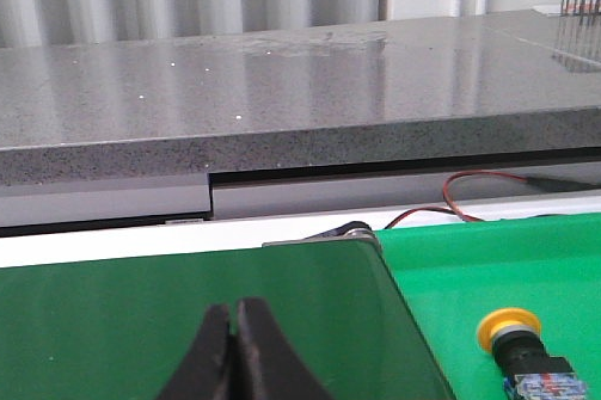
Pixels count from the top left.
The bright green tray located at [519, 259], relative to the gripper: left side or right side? Right, as far as I can tell.
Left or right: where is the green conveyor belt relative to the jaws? Left.
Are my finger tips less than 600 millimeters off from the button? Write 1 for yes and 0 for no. 1
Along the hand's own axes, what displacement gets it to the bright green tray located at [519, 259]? The gripper should go 229 millimeters right, 153 millimeters down and 333 millimeters forward.
